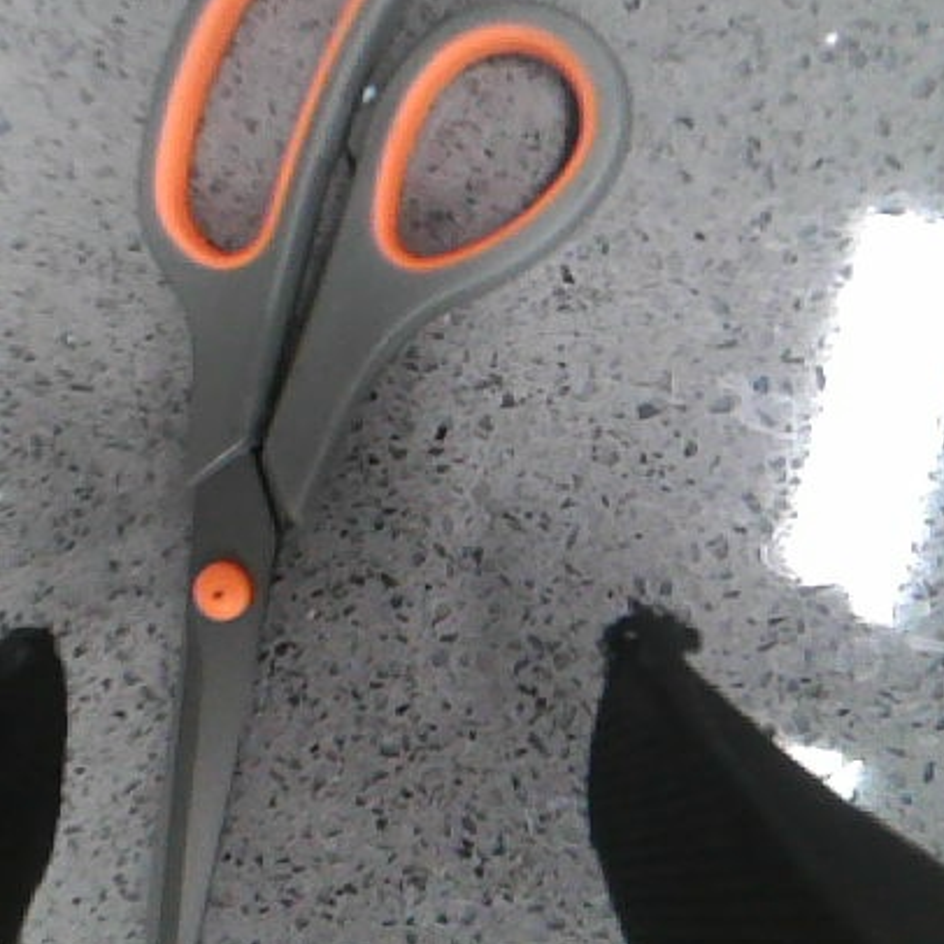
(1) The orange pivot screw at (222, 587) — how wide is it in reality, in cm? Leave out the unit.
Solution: 1.0
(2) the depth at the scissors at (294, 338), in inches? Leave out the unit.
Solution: 7.7
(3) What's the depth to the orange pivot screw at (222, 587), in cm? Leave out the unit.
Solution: 19.6
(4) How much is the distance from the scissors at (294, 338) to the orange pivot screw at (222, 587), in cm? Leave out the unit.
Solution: 4.4
